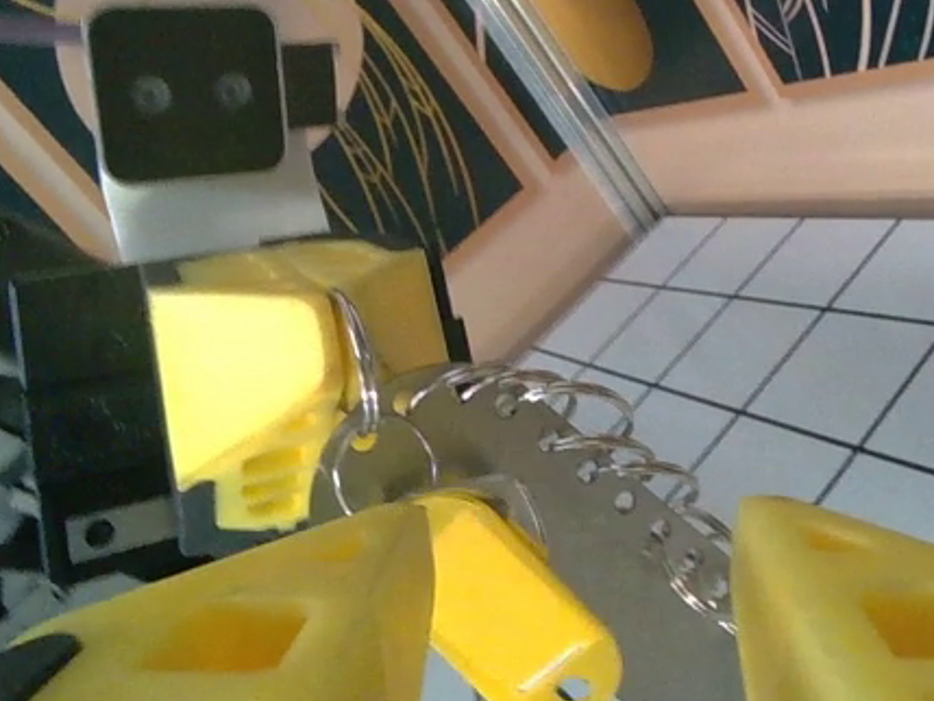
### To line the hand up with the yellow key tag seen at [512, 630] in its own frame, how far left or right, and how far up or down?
left 1.0 centimeters, down 4.0 centimeters

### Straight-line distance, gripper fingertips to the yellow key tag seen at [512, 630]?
4.6 centimeters

